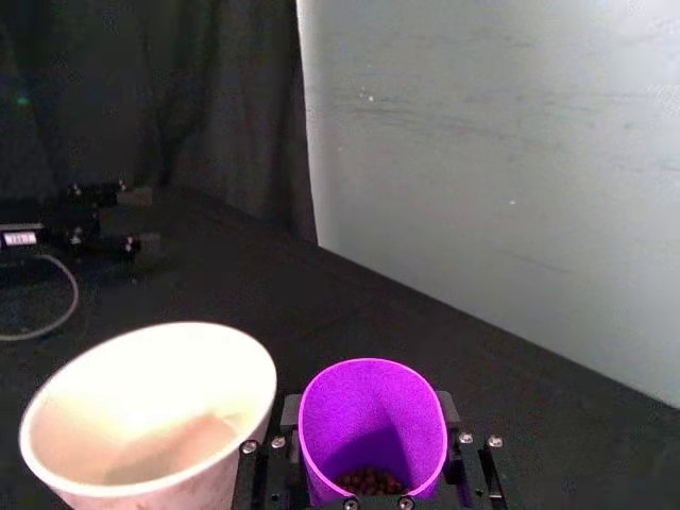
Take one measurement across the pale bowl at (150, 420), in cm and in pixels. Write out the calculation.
Physical size ≈ 13.0 cm
Edge pixels: (23, 415), (269, 415)
Size in pixels = 269 - 23 = 246 px
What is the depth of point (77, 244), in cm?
35.9
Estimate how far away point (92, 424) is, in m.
0.260
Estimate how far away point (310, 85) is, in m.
0.935
